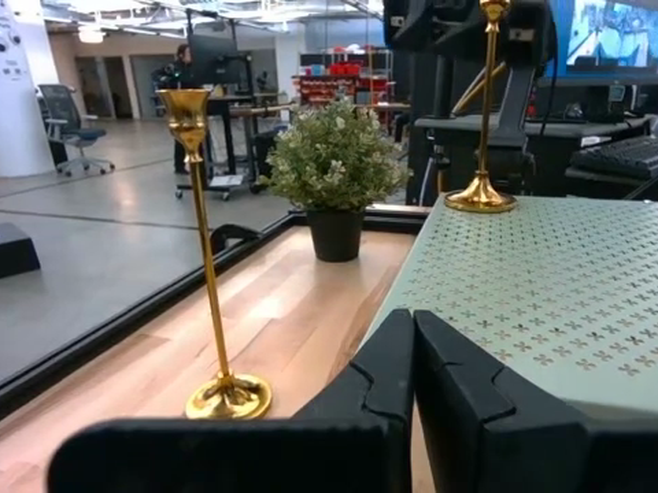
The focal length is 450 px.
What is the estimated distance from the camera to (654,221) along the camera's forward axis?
33.4 cm

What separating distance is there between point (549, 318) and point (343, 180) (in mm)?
385

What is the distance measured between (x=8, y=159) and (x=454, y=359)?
197.36 inches

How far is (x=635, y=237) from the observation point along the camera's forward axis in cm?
30.3

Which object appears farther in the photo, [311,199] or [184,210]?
[184,210]

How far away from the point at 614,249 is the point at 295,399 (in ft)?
0.891

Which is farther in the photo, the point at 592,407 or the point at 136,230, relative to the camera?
the point at 136,230

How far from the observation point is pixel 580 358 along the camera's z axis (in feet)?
0.605

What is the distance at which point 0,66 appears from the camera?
12.924 ft

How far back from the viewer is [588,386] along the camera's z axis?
0.548 feet

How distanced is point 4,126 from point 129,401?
4636mm

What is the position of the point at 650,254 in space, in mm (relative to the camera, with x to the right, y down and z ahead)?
(215, 5, 275)

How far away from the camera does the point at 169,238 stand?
9.587ft

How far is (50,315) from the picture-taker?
2.169 meters

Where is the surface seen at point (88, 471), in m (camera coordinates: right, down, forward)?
(-0.020, 0.019, 0.038)

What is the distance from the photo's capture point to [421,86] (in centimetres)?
129.5

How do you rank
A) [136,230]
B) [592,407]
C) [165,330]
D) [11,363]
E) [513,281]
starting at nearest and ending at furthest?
[592,407] → [513,281] → [165,330] → [11,363] → [136,230]
